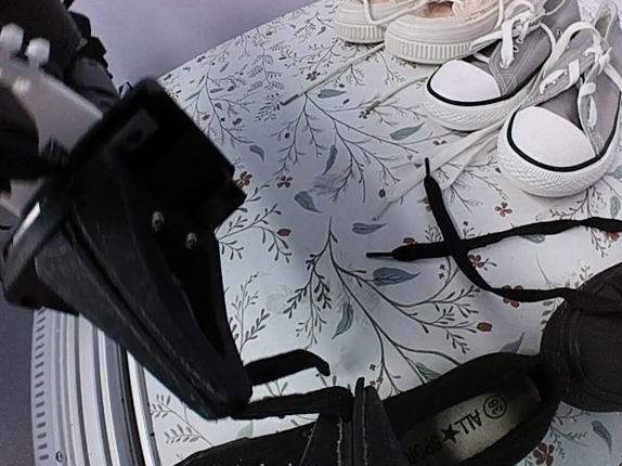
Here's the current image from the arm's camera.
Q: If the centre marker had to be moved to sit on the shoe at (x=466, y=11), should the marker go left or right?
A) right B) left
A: A
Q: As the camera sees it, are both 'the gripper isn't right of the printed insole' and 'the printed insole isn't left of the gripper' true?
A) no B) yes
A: B
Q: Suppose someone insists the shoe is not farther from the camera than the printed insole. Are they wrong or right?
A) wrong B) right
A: A
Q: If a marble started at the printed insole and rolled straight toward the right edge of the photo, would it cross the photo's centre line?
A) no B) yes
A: A
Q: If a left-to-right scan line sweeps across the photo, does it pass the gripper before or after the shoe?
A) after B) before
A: B
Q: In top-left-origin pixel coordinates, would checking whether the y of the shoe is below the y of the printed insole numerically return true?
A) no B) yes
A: B
